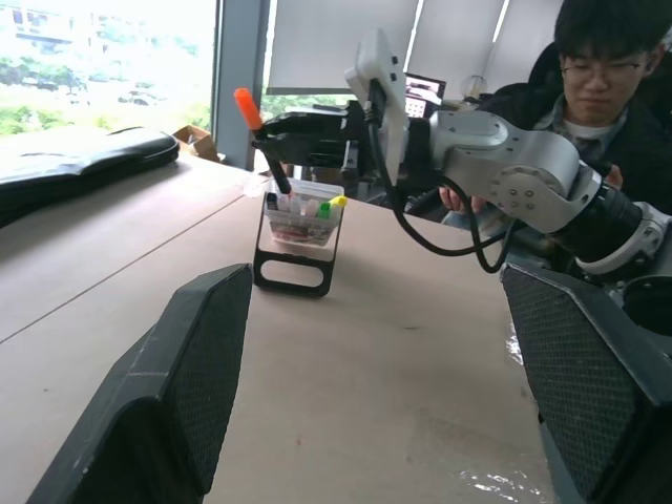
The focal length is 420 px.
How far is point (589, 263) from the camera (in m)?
0.323
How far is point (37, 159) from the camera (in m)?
0.474
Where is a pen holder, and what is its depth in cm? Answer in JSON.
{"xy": [301, 236], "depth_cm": 40.8}
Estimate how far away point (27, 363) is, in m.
0.272
